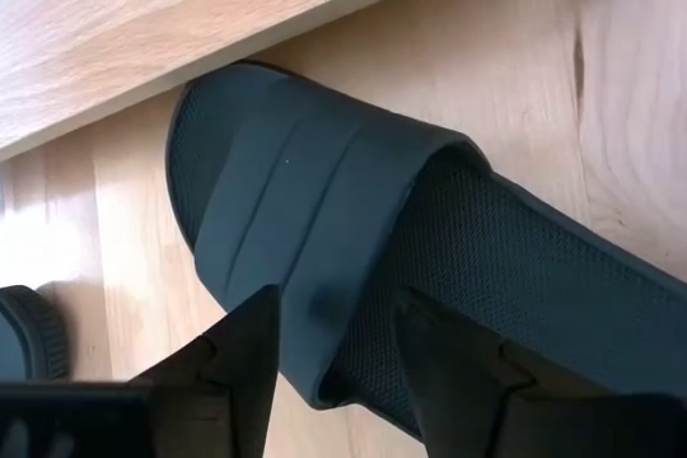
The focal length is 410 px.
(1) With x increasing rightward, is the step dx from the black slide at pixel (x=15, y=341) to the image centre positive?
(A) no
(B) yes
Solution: (B) yes
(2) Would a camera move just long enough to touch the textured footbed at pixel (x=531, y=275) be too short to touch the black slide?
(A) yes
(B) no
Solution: (A) yes
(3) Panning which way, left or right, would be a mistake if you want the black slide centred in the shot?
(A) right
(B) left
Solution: (A) right
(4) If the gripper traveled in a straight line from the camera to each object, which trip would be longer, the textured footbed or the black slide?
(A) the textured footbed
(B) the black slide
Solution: (B) the black slide
